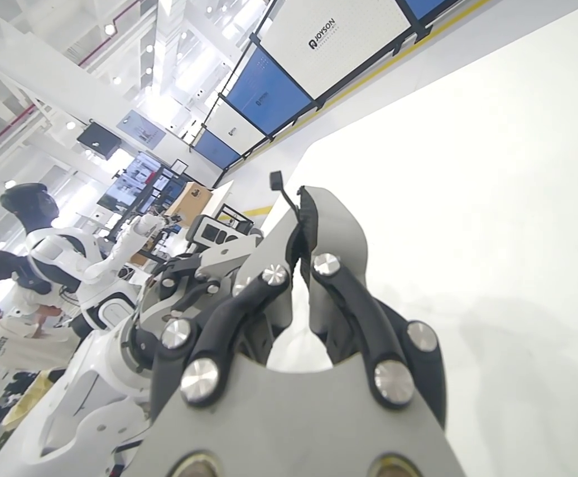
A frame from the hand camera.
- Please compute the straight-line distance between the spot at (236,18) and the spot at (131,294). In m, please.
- roughly 5.946 m
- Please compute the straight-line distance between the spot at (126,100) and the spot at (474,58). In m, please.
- roughly 6.420 m
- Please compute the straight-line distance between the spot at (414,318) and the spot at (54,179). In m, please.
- roughly 7.145 m
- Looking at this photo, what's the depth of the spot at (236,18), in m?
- The spot at (236,18) sits about 4.828 m away.
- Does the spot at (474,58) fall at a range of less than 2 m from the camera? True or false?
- True
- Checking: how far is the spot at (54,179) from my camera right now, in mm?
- I'd estimate 5299 mm.
